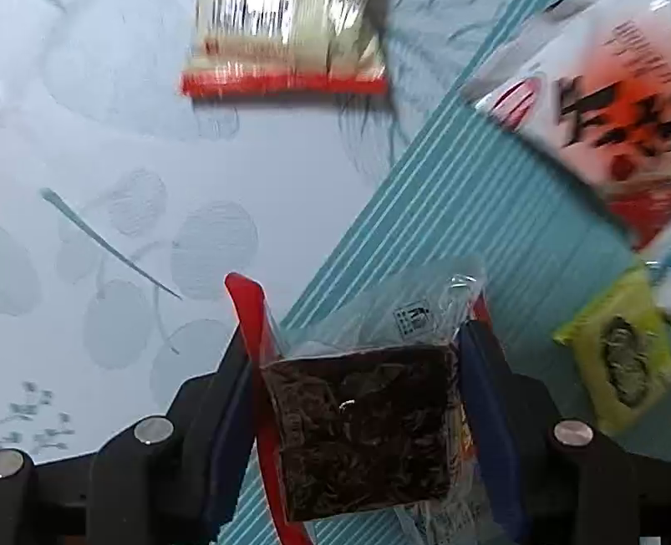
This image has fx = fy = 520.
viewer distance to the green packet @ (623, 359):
17.5 centimetres.
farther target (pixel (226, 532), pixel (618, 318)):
Pixel (226, 532).
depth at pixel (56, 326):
18.1 centimetres.
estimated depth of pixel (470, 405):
10.3 centimetres.
